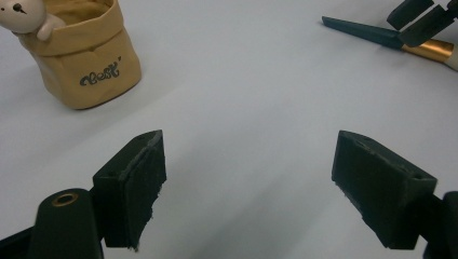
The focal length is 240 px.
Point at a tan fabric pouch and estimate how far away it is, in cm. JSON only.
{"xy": [86, 59], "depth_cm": 18.3}
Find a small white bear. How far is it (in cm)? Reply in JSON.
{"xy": [24, 16], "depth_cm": 14.2}
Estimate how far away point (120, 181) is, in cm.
6.4
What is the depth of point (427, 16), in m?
0.230
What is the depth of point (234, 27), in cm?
29.5
